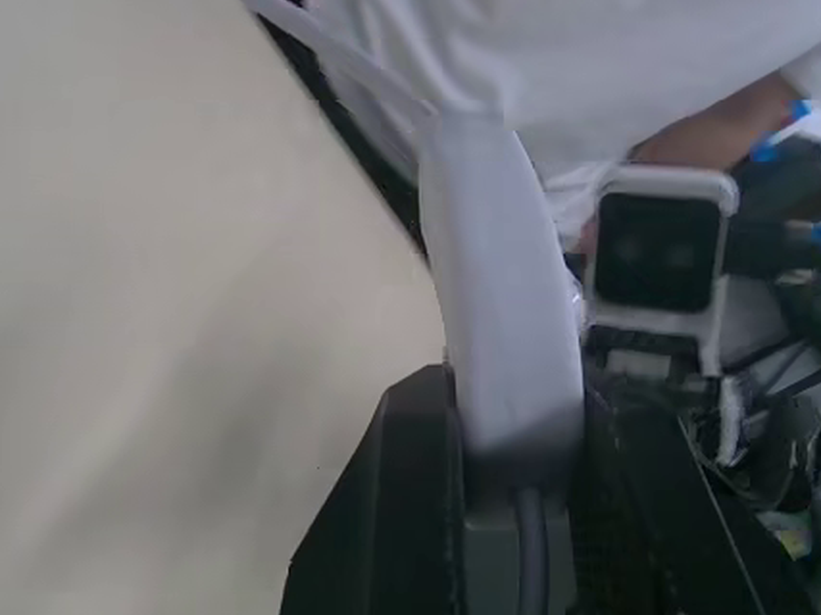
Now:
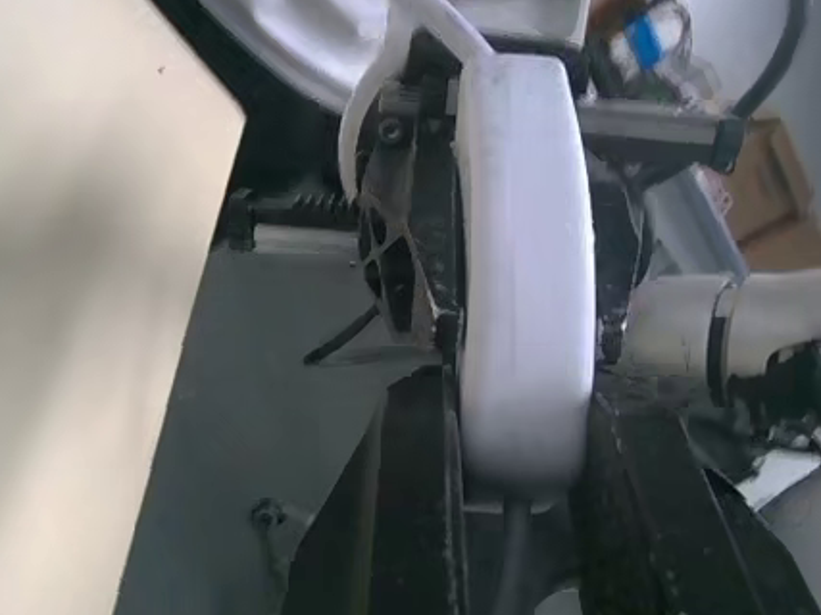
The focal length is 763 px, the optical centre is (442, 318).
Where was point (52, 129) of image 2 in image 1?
[308, 318]
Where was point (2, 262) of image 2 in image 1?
[272, 419]
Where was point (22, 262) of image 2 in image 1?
[284, 421]
